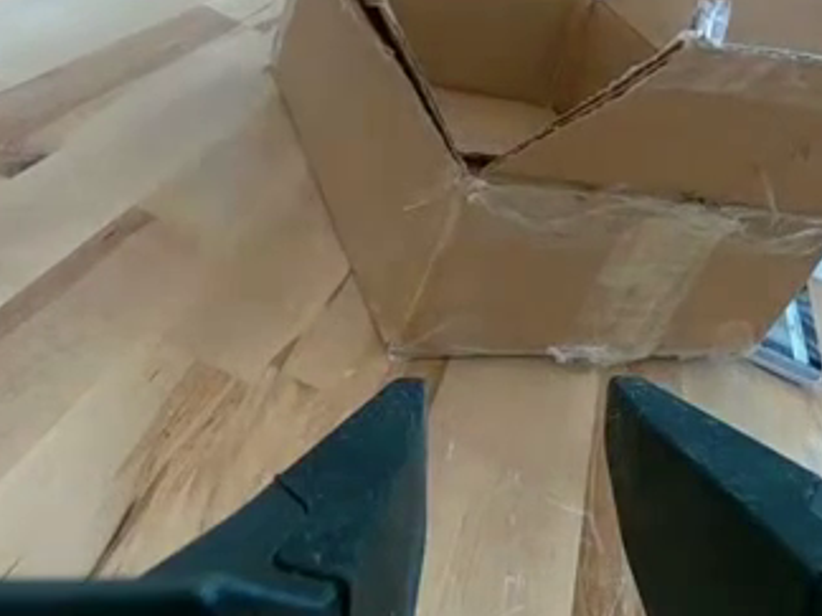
fingertip-to-box at <600, 158> distance ... 7 inches
